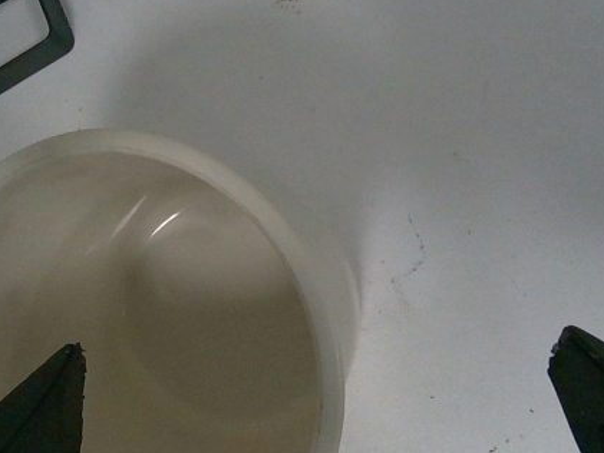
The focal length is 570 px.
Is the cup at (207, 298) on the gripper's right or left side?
For the cup at (207, 298), it's left.
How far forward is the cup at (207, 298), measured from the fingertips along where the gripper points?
7.7 centimetres more.
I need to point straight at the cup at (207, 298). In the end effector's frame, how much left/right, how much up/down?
It's 2.2 centimetres to the left and 5.0 centimetres down.
